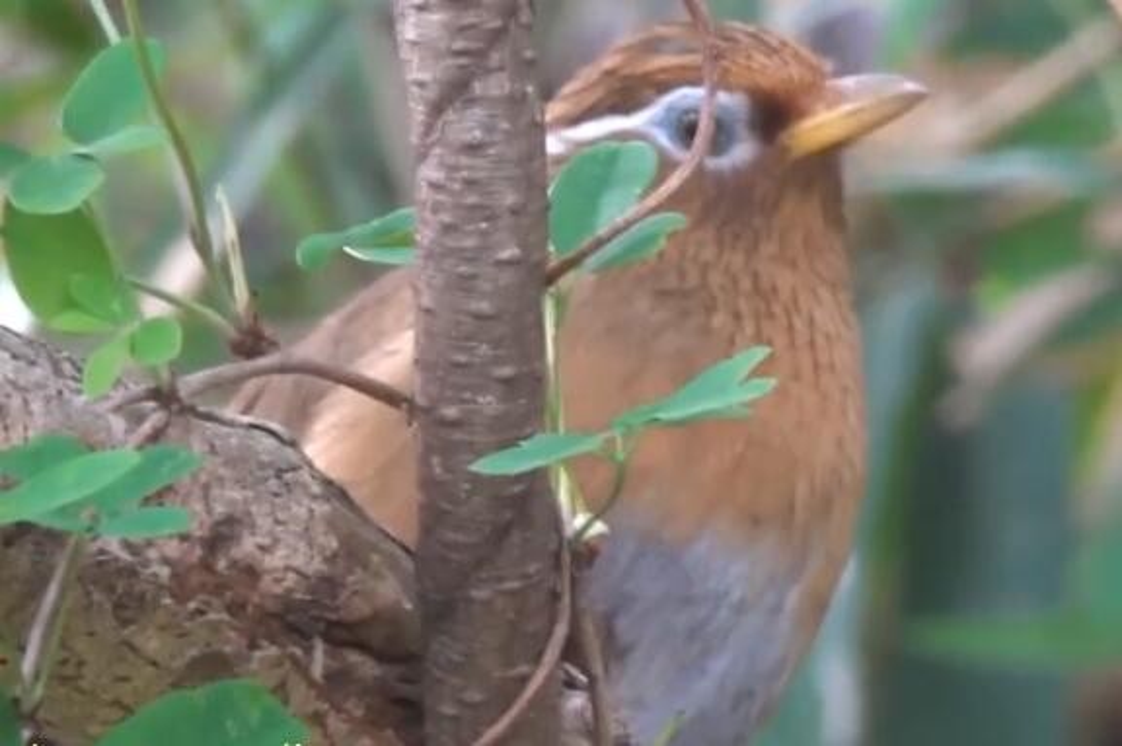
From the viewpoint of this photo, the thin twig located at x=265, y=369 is 56.8 cm away.
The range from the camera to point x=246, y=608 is 59.1 cm.
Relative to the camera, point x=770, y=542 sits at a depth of 73.8 cm.
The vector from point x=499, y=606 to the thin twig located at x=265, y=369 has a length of 4.6 cm.
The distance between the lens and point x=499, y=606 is 58.5 cm.
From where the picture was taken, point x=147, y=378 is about 57.5 cm away.
